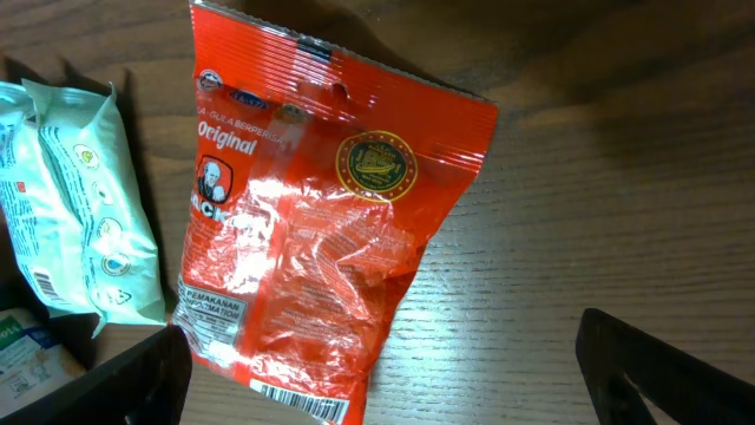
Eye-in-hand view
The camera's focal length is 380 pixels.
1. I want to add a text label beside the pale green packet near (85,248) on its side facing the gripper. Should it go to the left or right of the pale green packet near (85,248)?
Right
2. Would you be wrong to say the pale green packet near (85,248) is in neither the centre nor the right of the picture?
No
